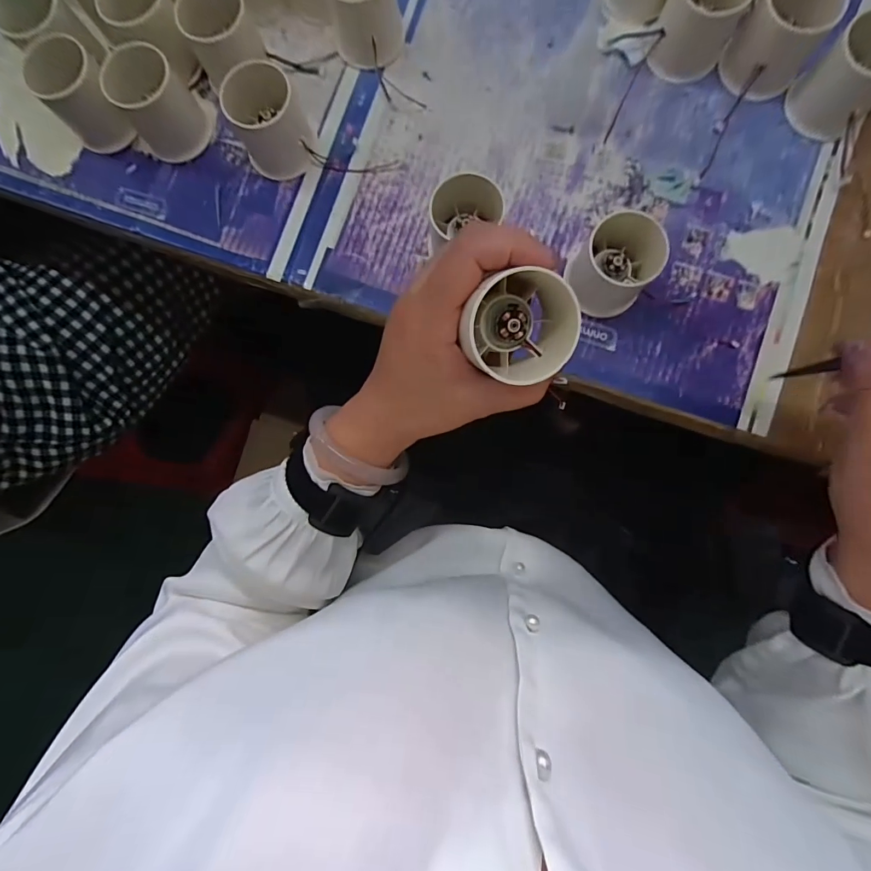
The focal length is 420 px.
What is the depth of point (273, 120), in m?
0.295
